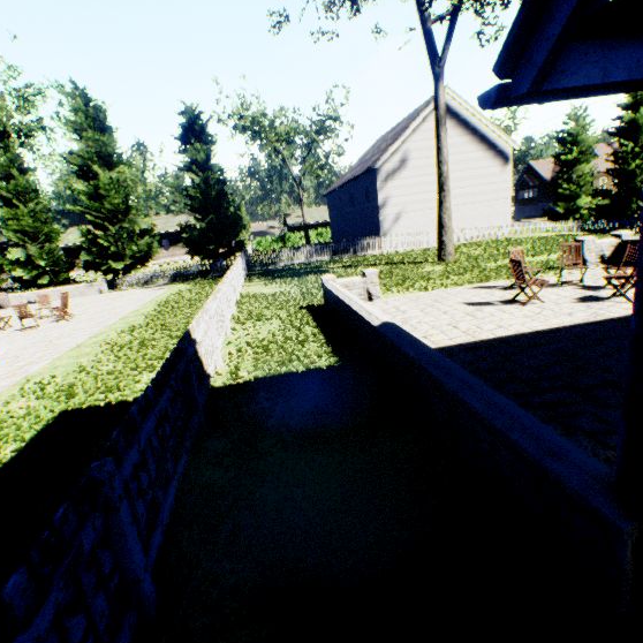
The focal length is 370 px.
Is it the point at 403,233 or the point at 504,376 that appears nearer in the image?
the point at 504,376

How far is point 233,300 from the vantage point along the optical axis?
12.6 metres

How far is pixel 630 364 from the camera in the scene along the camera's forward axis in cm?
205

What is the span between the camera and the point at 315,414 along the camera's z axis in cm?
524

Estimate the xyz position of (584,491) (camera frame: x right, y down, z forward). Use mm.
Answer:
(1628, 1058, 2356)

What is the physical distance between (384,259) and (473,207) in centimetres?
1046

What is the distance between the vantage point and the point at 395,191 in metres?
27.2

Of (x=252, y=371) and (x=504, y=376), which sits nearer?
(x=504, y=376)

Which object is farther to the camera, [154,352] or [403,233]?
[403,233]

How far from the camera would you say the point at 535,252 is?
17048 mm

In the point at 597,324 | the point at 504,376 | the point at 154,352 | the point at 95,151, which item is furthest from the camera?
the point at 95,151

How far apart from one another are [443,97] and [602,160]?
193 feet

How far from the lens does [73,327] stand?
45.6 ft

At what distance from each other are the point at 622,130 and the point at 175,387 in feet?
123

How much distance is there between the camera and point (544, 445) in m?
2.77

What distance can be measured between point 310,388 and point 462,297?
6.63 meters

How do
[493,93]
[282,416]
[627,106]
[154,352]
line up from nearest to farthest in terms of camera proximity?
[493,93] < [282,416] < [154,352] < [627,106]

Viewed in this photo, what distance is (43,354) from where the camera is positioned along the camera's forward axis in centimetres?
1045

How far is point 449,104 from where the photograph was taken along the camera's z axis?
86.6 ft

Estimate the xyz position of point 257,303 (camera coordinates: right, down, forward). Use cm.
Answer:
(-252, -69, 1430)

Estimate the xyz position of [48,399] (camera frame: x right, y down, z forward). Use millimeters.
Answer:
(-5431, 1552, 7038)

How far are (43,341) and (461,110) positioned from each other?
28.6 metres

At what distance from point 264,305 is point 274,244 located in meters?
38.7
